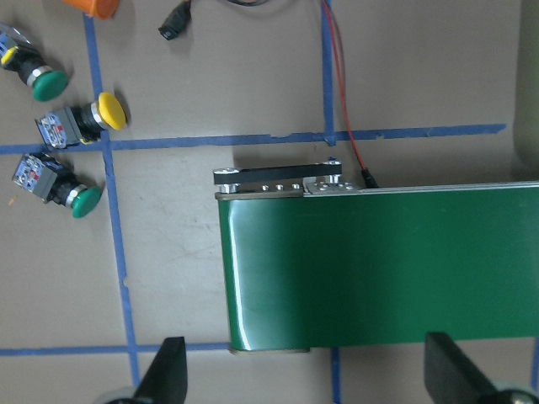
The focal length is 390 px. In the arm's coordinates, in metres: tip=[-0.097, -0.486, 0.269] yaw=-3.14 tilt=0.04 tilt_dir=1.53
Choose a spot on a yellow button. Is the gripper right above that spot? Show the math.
Yellow button: pixel (109, 108)
Going straight down, the gripper lands at: (287, 231)
Error right in the picture ≈ -0.174 m
Error up in the picture ≈ 0.118 m
Picture right, in the arm's axes = (cos(yaw), sin(yaw)) = (cos(-3.14), sin(-3.14)) = (-1.000, -0.002)
Picture up, in the arm's axes = (-sin(yaw), cos(yaw)) = (0.002, -1.000)
Move = error right × picture right + error up × picture up = -0.174 × (-1.000, -0.002) + 0.118 × (0.002, -1.000) = (0.174, -0.118) m
Target = tip + move = (-0.097, -0.486) + (0.174, -0.118) = (0.077, -0.604) m
Distance to move = √(0.174² + (-0.118)²) = 0.210 m
Lined up (within 0.02 m)? 0.210 ≥ 0.02, so no
